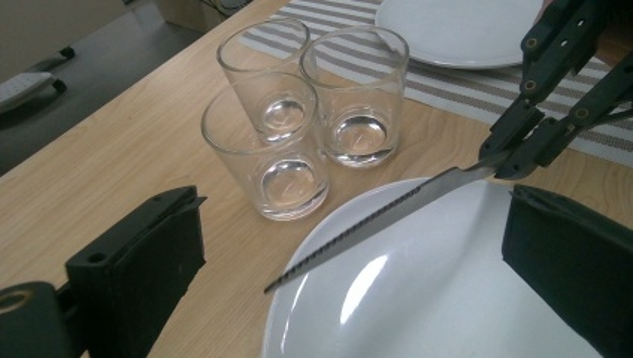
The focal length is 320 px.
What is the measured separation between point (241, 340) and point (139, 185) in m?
0.17

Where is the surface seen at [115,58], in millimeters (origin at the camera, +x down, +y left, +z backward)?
(-633, 1064, -1701)

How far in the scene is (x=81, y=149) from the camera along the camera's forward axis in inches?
13.24

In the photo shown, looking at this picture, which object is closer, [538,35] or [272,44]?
[538,35]

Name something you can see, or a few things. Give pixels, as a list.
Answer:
- knife (373, 220)

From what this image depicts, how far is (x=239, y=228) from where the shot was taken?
0.25m

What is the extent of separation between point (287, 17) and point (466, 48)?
0.786 ft

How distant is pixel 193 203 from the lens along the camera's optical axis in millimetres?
87

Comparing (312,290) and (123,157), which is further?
(123,157)

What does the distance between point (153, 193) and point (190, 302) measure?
4.44 inches

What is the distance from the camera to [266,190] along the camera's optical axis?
0.21 metres

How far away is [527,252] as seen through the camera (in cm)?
8.1

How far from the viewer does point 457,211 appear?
21.0cm

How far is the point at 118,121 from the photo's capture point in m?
0.36

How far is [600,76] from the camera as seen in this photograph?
0.917 ft

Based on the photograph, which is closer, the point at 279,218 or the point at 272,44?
the point at 279,218

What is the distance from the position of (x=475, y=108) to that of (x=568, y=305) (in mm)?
242

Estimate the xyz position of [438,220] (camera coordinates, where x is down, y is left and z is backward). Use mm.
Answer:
(28, -80, -211)
